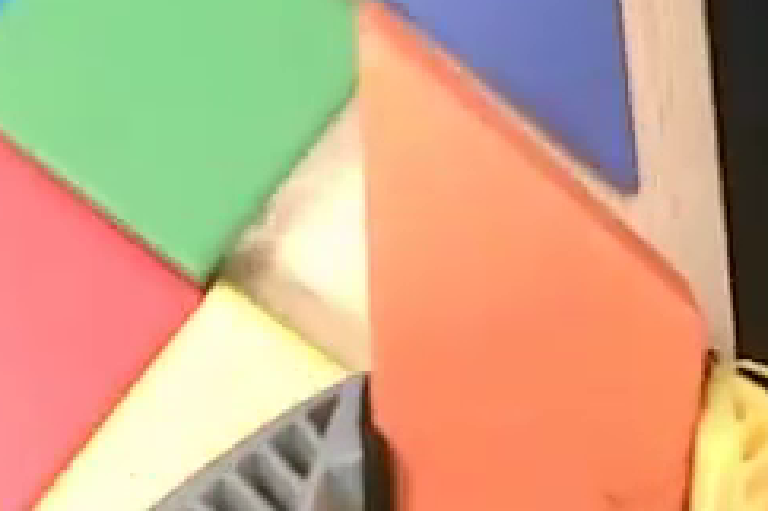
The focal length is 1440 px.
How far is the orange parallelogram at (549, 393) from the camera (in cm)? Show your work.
Physical size ≈ 2.9 cm
Endpoints: (369, 400), (705, 387)
Size in the image = √((705 - 369)² + (400 - 387)²) = 336 px
Distance from the camera = focal length · physical size / size in the image = 1440 · 2.9 / 336 = 12.4 cm
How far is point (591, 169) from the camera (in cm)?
17.4
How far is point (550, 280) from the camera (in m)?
0.120
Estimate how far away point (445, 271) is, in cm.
12.2
